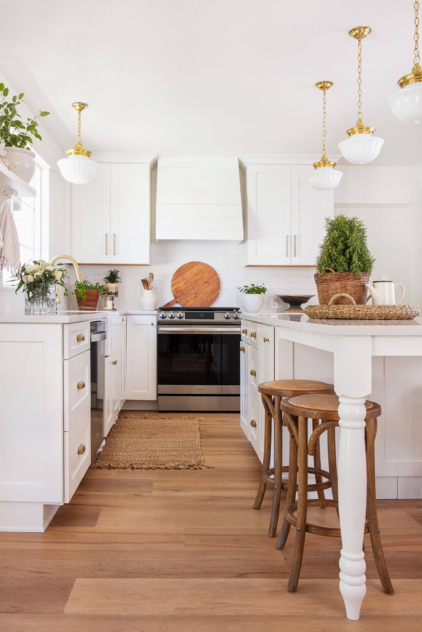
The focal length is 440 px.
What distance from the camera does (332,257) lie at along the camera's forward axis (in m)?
1.67

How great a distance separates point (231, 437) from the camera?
10.5 ft

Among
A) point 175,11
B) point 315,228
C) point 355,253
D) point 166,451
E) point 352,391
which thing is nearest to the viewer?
point 352,391

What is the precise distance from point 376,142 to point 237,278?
2.41 metres

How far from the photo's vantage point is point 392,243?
4805 millimetres

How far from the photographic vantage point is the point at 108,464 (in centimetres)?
261

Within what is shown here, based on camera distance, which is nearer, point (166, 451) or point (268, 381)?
point (268, 381)

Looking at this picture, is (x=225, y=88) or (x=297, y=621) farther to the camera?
(x=225, y=88)

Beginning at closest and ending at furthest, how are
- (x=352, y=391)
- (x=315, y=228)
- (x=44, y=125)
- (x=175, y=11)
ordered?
1. (x=352, y=391)
2. (x=175, y=11)
3. (x=44, y=125)
4. (x=315, y=228)

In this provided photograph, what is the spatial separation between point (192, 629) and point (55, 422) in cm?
91

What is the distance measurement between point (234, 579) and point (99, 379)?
4.72 ft

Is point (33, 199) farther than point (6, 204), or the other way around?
point (33, 199)

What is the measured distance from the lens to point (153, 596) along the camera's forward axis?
1.38 metres

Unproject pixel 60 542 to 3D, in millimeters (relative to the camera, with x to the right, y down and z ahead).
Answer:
(-592, 893, 1724)

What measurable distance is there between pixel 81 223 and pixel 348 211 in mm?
2799

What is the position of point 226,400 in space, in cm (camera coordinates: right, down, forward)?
(14, 77, 401)

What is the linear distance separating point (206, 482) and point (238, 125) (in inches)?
107

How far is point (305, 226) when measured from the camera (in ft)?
14.1

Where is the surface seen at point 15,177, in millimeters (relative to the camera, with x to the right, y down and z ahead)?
(-921, -653, 2059)

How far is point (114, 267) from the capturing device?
15.0ft

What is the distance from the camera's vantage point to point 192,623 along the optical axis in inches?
49.6

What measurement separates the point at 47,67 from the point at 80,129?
0.91m

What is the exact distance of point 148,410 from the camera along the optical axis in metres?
4.13
